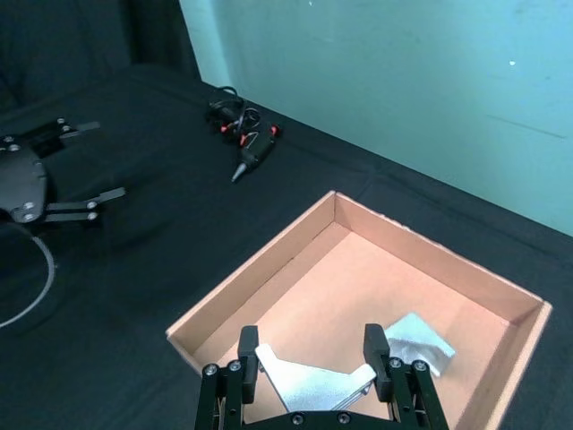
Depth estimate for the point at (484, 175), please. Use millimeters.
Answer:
It's about 661mm away.
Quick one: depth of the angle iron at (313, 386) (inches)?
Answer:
The camera is 5.4in from the angle iron at (313, 386).
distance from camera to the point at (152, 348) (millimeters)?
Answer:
Close to 290mm.
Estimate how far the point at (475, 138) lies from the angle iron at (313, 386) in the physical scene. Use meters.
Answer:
Straight line: 0.629m.
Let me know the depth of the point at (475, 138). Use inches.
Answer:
About 24.8in.
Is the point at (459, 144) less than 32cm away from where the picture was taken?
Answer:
No.
